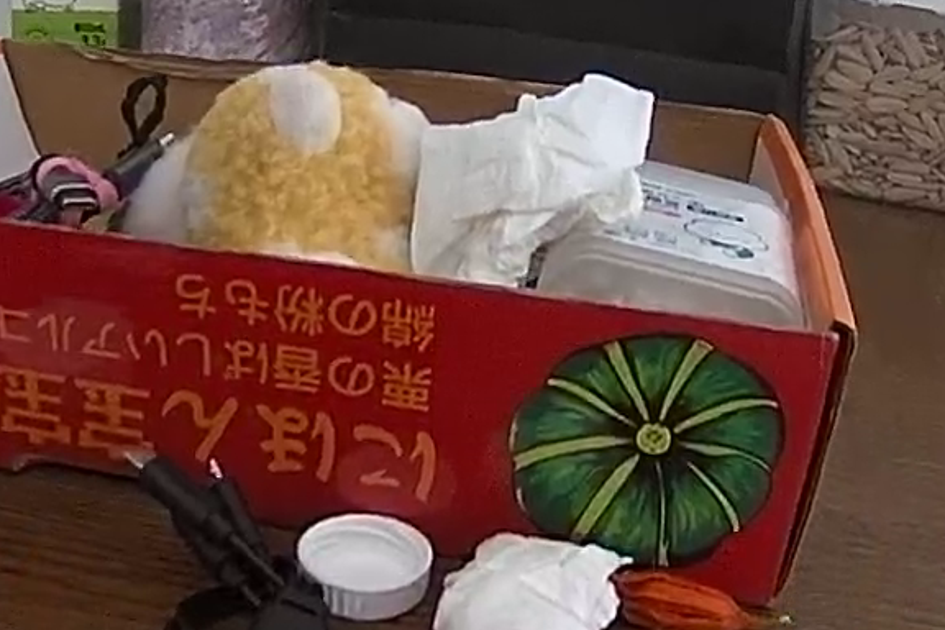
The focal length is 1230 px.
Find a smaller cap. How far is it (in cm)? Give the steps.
Location: (361, 563)
Opposite edges: (301, 567), (432, 567)
Size in pixels = 432 - 301 = 131 px
Actual size ≈ 2.9 cm
Distance from the camera = focal length × actual size / size in pixels = 1230 × 2.9 / 131 = 27.2 cm
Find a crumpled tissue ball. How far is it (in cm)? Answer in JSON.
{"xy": [525, 617], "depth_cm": 24.0}
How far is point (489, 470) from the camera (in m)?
0.274
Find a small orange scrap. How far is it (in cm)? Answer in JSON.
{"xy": [684, 607], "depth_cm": 25.9}
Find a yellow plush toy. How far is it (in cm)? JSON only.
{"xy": [289, 168], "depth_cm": 29.6}
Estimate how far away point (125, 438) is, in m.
0.295
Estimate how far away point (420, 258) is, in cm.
29.6
